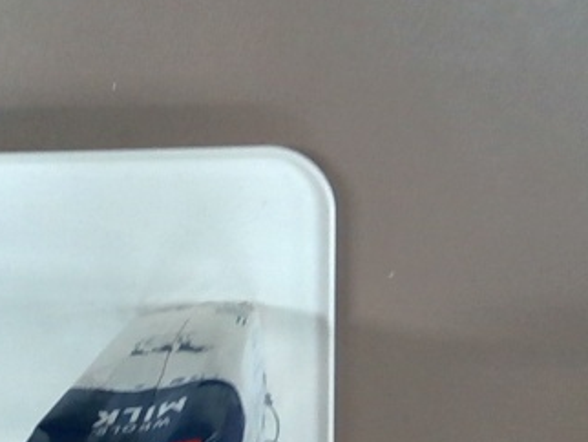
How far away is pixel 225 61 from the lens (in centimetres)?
35.5

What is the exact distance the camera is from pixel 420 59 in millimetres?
351

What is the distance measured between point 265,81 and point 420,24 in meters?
0.078

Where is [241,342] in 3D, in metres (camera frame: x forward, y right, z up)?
(0.326, -0.024, -0.057)

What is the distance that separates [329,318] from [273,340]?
3.4 cm

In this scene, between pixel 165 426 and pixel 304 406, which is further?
pixel 304 406

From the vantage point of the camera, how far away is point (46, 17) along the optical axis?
1.159ft

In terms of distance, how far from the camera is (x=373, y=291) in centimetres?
37.9

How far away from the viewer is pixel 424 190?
1.199 feet

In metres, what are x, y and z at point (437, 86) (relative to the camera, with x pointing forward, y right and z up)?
(0.354, 0.069, 0.064)

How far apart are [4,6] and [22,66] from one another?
0.098 ft

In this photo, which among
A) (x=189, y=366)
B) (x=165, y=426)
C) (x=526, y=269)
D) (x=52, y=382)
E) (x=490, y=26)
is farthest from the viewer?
(x=52, y=382)

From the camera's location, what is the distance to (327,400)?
1.279 feet

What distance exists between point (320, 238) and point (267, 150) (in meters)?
0.053

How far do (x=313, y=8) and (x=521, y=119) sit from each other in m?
0.114

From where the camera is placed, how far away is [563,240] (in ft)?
1.208

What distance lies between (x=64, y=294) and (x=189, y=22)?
0.160 m

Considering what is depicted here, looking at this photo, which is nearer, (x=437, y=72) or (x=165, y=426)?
(x=165, y=426)

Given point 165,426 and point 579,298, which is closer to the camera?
point 165,426

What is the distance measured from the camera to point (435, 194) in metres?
0.366

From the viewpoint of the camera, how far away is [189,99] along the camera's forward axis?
35.9cm

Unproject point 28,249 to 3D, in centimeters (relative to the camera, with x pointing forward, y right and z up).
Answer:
(37.7, -14.6, -1.5)

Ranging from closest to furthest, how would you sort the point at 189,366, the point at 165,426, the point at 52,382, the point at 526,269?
the point at 165,426 < the point at 189,366 < the point at 526,269 < the point at 52,382
